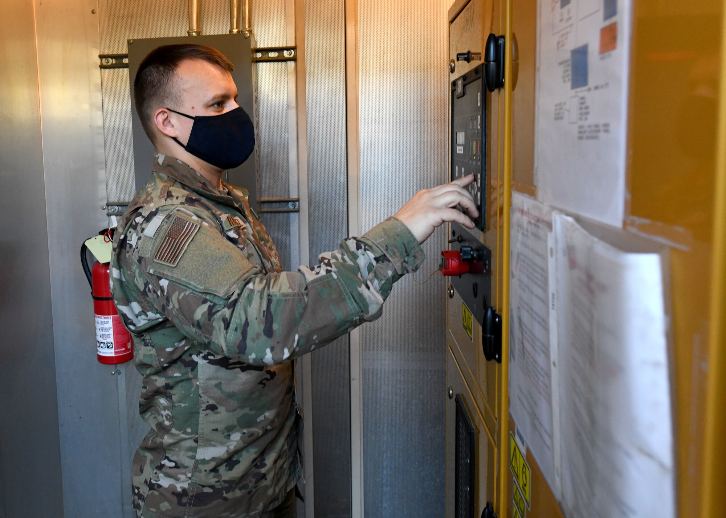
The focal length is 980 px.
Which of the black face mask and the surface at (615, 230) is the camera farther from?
The black face mask.
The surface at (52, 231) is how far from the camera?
~2.32 meters.
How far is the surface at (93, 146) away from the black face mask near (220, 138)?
~0.73 meters.
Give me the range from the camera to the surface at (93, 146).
~2.29 meters.
